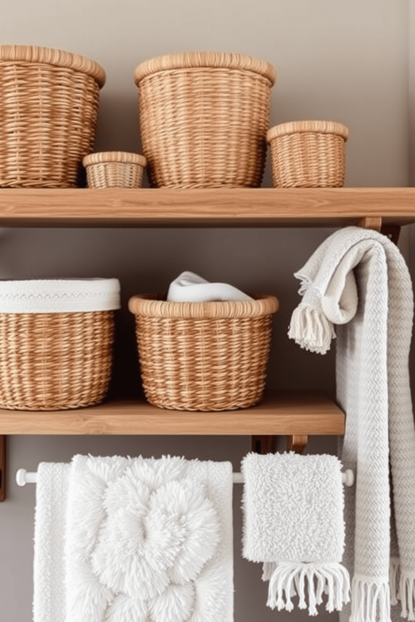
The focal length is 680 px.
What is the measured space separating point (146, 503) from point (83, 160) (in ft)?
1.75

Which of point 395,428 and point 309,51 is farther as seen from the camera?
point 309,51

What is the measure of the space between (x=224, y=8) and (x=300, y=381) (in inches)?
28.1

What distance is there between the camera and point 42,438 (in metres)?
1.29

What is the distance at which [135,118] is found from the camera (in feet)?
4.18

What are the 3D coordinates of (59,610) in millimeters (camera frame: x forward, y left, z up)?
(1041, 226, -458)

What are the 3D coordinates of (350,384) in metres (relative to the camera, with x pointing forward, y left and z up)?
(1.09, -0.23, -0.12)

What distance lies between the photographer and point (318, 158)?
40.6 inches

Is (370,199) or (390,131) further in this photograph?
(390,131)

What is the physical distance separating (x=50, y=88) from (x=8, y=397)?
48 centimetres

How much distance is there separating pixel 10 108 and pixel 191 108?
274 mm

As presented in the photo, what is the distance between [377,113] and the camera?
1.28 m

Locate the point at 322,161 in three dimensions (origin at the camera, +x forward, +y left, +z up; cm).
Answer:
(103, -17, 23)

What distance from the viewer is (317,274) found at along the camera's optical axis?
3.43 ft

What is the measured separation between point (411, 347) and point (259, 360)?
0.35 m

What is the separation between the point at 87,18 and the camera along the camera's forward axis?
1.28 metres

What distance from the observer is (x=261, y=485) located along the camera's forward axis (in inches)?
39.3

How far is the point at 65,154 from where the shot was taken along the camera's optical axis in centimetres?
107

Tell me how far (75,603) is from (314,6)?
1.11m

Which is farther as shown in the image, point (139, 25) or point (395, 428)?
point (139, 25)

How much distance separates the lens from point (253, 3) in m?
1.28
